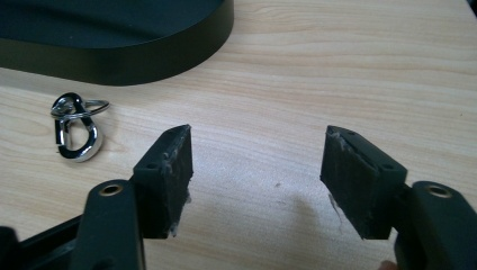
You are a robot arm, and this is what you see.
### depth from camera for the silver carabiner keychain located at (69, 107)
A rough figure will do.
Around 14 cm.

